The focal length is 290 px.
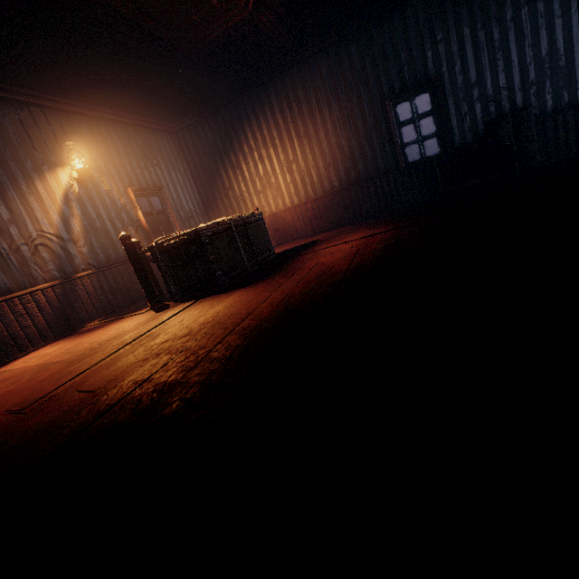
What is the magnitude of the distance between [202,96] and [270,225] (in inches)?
136

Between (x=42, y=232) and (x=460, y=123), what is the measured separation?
8046 millimetres

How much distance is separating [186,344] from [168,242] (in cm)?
231

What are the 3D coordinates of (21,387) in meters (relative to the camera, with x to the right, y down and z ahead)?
(-2.39, 0.88, 2.58)

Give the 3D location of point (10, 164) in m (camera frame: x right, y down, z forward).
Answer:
(-4.33, -1.94, 4.49)

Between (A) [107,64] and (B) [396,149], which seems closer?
(A) [107,64]

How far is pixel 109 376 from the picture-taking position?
209 centimetres

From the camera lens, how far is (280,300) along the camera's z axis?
8.30 feet

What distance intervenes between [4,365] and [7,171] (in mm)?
2914

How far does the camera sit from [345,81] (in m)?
6.39

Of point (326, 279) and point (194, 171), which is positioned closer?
point (326, 279)

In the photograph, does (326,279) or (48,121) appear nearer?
(326,279)

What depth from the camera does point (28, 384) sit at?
8.50 feet

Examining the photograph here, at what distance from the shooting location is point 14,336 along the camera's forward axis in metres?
4.09

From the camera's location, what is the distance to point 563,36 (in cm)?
511

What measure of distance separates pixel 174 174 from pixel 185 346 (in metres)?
7.01

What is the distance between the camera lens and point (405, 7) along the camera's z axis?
565 centimetres

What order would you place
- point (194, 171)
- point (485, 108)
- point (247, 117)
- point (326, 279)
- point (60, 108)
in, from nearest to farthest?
point (326, 279)
point (60, 108)
point (485, 108)
point (247, 117)
point (194, 171)

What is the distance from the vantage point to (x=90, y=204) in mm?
5504

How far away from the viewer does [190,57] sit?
5410 mm

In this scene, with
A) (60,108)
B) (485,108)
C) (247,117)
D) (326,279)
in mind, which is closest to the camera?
(326,279)

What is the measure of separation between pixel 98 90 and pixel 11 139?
1.83 meters

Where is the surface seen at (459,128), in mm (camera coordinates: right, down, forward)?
(3527, -3339, 6020)
